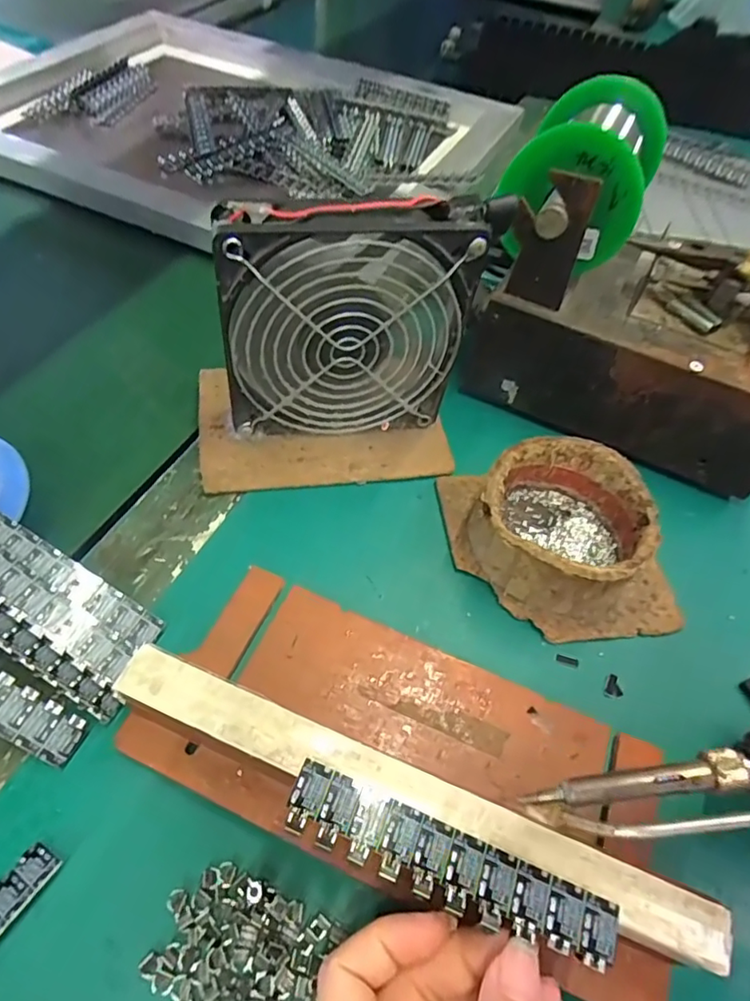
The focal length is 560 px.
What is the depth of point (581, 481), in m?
0.261
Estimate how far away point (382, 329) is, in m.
0.270
